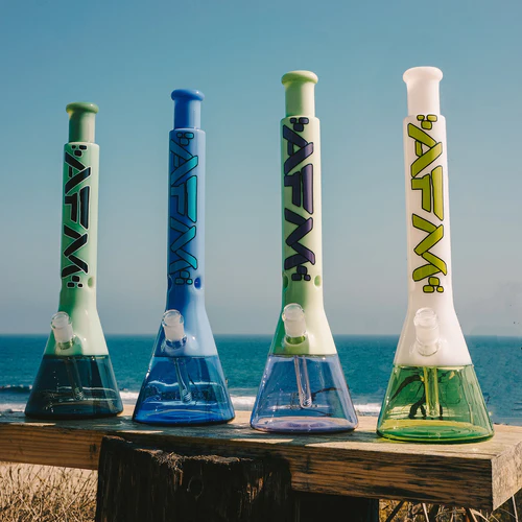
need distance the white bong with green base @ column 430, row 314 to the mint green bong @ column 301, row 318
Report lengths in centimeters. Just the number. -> 16
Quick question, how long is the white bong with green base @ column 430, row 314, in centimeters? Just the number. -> 45
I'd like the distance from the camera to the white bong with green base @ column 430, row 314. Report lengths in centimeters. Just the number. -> 123
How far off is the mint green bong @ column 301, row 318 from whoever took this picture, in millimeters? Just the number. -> 1285
